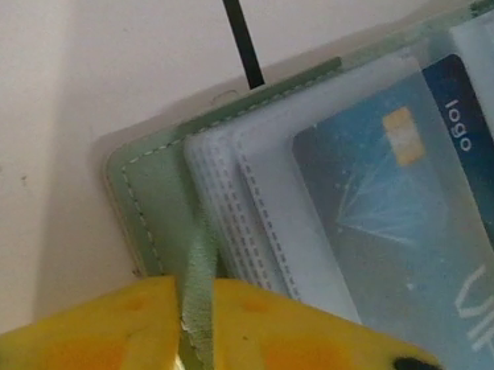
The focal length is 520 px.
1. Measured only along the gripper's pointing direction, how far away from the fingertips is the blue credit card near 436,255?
Around 15 millimetres.
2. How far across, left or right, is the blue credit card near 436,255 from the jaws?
Right 51 millimetres.
